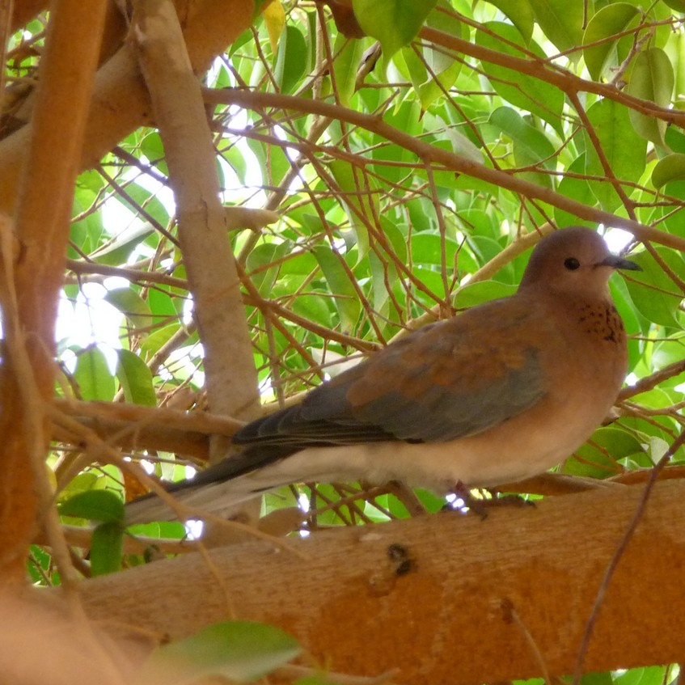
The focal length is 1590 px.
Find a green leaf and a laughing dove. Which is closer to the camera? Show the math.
Green leaf: at (228, 652), depth ≈ 48.9 cm
Laughing dove: at (448, 394), depth ≈ 81.1 cm
Compare the depths: 48.9 < 81.1
Answer: green leaf
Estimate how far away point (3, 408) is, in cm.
54.4
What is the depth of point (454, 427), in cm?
80.4
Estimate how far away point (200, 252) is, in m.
0.73
